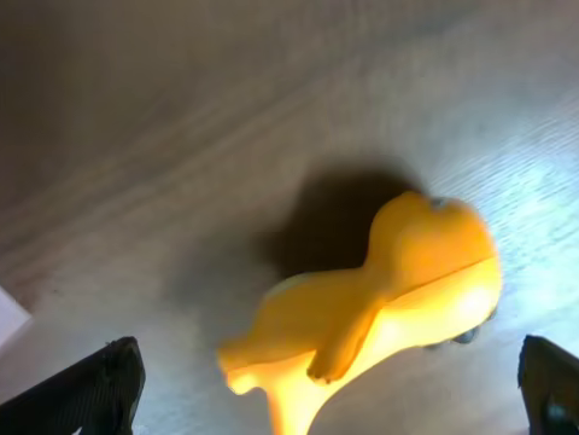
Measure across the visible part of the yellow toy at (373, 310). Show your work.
Physical size ~ 12.3 cm
Opposite edges: (266, 392), (485, 227)
Apparent size = sqrt((485 - 266)**2 + (392 - 227)**2) = 274 px
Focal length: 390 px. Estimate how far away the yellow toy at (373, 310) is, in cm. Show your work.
Depth = focal length * physical size / apparent size = 390 * 12.3 / 274 = 17.5 cm
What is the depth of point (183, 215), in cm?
20.5
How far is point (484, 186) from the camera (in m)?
0.22
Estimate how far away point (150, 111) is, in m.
0.19
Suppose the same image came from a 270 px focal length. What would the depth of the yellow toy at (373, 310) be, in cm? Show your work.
Depth = focal length * physical size / apparent size = 270 * 12.3 / 274 = 12.1 cm
